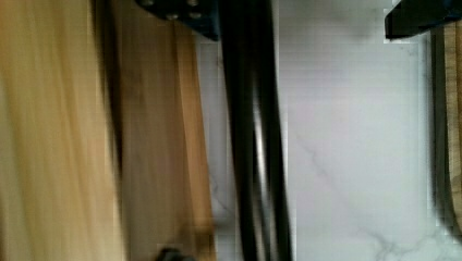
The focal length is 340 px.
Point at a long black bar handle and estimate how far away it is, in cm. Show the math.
Location: (245, 15)
Opposite edges: (231, 132), (279, 128)
Span in pixels = √((279 − 231)² + (132 − 128)²) = 48 px
Real span ≈ 1.9 cm
Distance = focal length × real span / span in pixels = 340 × 1.9 / 48 = 13.5 cm
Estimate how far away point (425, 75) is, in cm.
20.3
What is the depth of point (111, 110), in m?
0.101
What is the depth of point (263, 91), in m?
0.131
